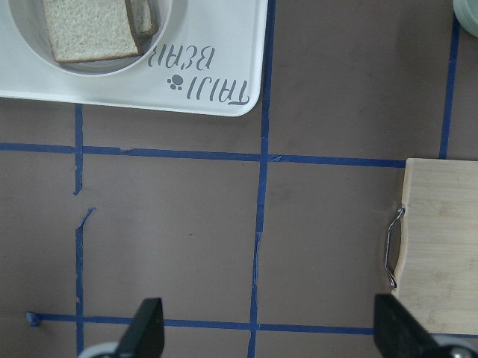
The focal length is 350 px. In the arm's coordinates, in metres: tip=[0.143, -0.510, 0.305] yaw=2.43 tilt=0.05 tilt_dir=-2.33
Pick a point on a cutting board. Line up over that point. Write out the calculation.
Cutting board: pixel (437, 266)
Where the gripper would land: (249, 208)
Gap right in the image ≈ 0.249 m
Gap up in the image ≈ -0.081 m
Image right, in the arm's axes = (cos(yaw), sin(yaw)) = (cos(2.43), sin(2.43)) = (-0.757, 0.653)
Image up, in the arm's axes = (-sin(yaw), cos(yaw)) = (-0.653, -0.757)
Move = gap right × image right + gap up × image up = 0.249 × (-0.757, 0.653) + (-0.081) × (-0.653, -0.757) = (-0.136, 0.224) m
Target = tip + move = (0.143, -0.510) + (-0.136, 0.224) = (0.007, -0.286) m
Distance to move = √((-0.136)² + 0.224²) = 0.262 m
Lined up before moving (within 0.02 m)? 0.262 ≥ 0.02, so no
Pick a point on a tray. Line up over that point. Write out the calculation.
Tray: pixel (203, 68)
Where the gripper would land: (249, 208)
Gap right in the image ≈ -0.055 m
Gap up in the image ≈ 0.182 m
Image right, in the arm's axes = (cos(yaw), sin(yaw)) = (cos(2.43), sin(2.43)) = (-0.757, 0.653)
Image up, in the arm's axes = (-sin(yaw), cos(yaw)) = (-0.653, -0.757)
Move = gap right × image right + gap up × image up = -0.055 × (-0.757, 0.653) + 0.182 × (-0.653, -0.757) = (-0.077, -0.174) m
Target = tip + move = (0.143, -0.510) + (-0.077, -0.174) = (0.066, -0.684) m
Distance to move = √((-0.077)² + (-0.174)²) = 0.190 m
Lined up before moving (within 0.02 m)? 0.190 ≥ 0.02, so no
